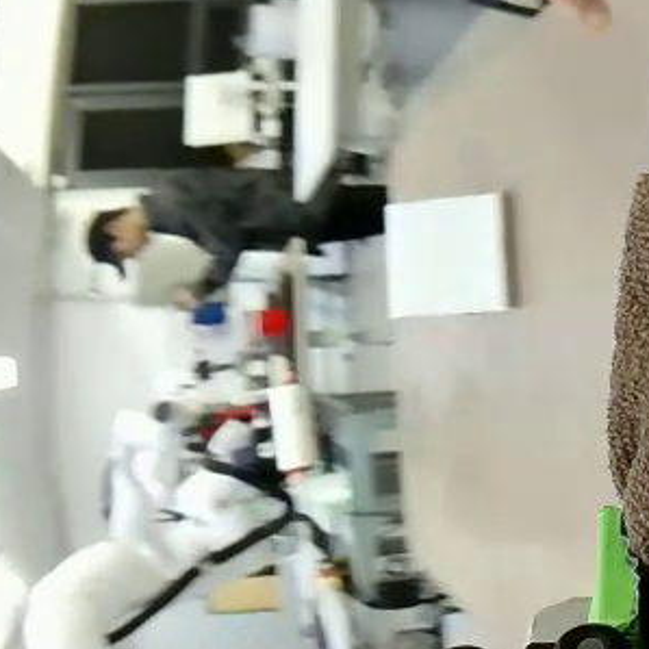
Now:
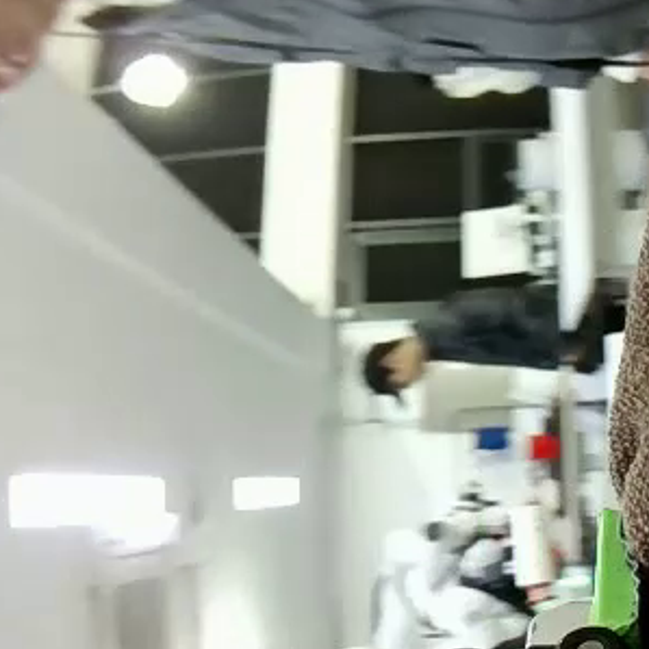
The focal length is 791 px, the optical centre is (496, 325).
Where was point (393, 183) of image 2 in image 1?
[116, 46]
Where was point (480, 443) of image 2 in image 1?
[197, 318]
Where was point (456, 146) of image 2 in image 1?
[184, 10]
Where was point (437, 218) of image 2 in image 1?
[158, 82]
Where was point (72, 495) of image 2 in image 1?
out of view
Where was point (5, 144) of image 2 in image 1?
out of view
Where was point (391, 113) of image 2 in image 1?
out of view
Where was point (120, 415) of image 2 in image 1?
out of view
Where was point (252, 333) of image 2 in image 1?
out of view
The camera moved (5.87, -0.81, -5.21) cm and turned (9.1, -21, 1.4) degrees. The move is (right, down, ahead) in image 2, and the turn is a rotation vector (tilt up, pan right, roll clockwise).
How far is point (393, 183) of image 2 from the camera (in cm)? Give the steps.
Same point in image 1: (116, 46)
Lens distortion: too large to triangulate
Estimated depth ≈ 612.2 cm
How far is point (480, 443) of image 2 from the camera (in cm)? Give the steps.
Same point in image 1: (197, 318)
Lens distortion: too large to triangulate
Estimated depth ≈ 550.7 cm
